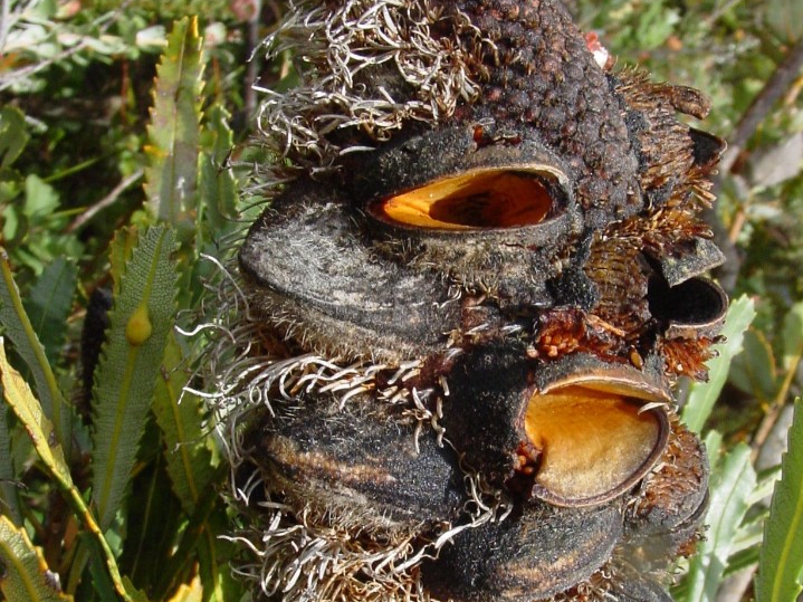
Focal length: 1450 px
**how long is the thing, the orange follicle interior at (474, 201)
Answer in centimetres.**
2.2

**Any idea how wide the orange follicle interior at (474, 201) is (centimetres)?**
0.7

